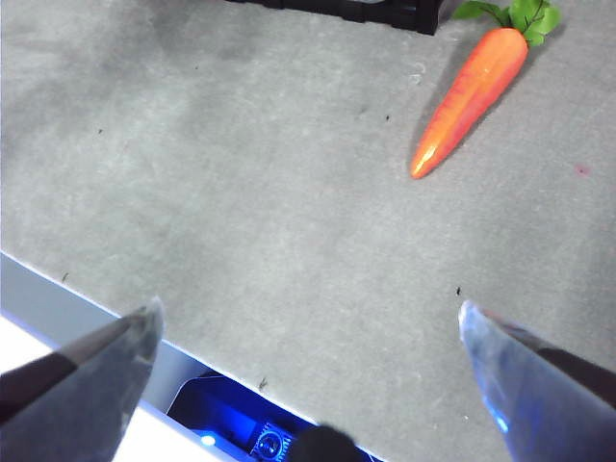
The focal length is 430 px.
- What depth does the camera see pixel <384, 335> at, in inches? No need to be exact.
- Pixel <384, 335> appears at a camera distance of 13 in.
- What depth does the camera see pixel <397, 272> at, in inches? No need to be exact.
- Pixel <397, 272> appears at a camera distance of 13 in.
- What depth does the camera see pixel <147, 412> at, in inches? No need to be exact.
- Pixel <147, 412> appears at a camera distance of 13 in.
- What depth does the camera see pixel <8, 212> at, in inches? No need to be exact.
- Pixel <8, 212> appears at a camera distance of 18 in.
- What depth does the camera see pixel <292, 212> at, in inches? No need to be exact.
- Pixel <292, 212> appears at a camera distance of 15 in.
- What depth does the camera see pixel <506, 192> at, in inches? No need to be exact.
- Pixel <506, 192> appears at a camera distance of 13 in.
